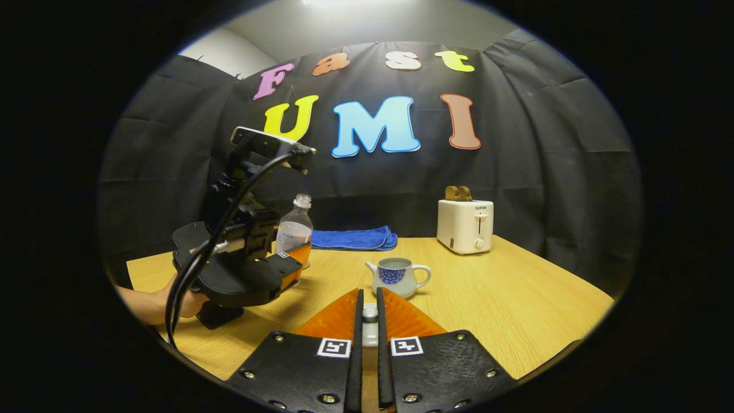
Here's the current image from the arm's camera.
Question: depth from camera for the blue cloth seen at column 352, row 238
Round it. Tell me briefly.
Answer: 60 centimetres from the camera.

Question: Next: the teapot lid seen at column 370, row 317 or the spot at column 485, row 206, which is closer to the camera? Tell me briefly.
Answer: That's the teapot lid seen at column 370, row 317.

Question: Which object has the greater depth, the spot at column 383, row 283 or the spot at column 417, row 166? Tell me briefly.
Answer: Looks like the spot at column 417, row 166.

Question: camera to the spot at column 471, row 217 longer than camera to the spot at column 320, row 285? True or false?
Answer: True

Question: Work out how far the spot at column 498, row 322 is from the camera's viewpoint. Round it. Tell me briefly.
Answer: Maybe 16 centimetres.

